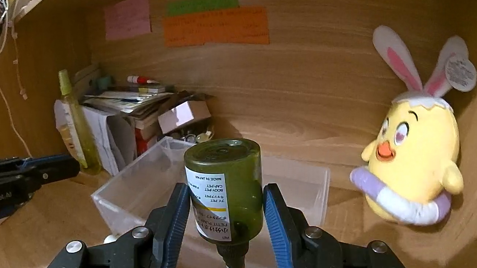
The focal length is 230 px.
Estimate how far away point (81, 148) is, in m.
0.379
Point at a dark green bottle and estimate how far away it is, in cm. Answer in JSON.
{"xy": [223, 169], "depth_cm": 9.9}
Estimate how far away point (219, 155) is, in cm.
10.7
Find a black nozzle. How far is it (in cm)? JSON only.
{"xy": [233, 253], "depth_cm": 11.3}
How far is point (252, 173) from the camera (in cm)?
10.5
